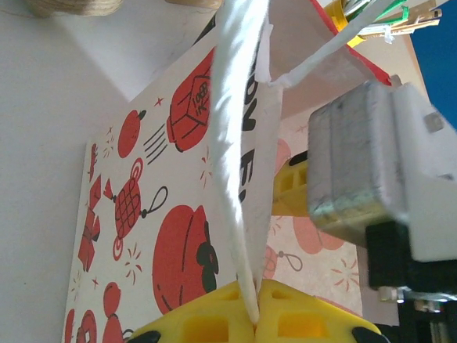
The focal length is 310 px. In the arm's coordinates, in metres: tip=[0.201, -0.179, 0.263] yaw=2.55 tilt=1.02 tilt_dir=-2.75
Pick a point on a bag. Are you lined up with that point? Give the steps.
Bag: at (150, 253)
Spot straight below the gripper: (117, 294)
Gap right in the picture ~ 0.004 m
Gap up in the picture ~ 0.021 m
Picture right, in the arm's axes = (cos(yaw), sin(yaw)) = (cos(2.55), sin(2.55)) = (-0.830, 0.558)
Picture up, in the arm's axes = (-sin(yaw), cos(yaw)) = (-0.558, -0.830)
Move = gap right * picture right + gap up * picture up = 0.004 * (-0.830, 0.558) + 0.021 * (-0.558, -0.830) = (-0.015, -0.015) m
Target = tip + move = (0.201, -0.179) + (-0.015, -0.015) = (0.186, -0.194) m
Distance to move = sqrt((-0.015)**2 + (-0.015)**2) = 0.021 m
Lined up (within 0.02 m)? 0.021 >= 0.02, so no
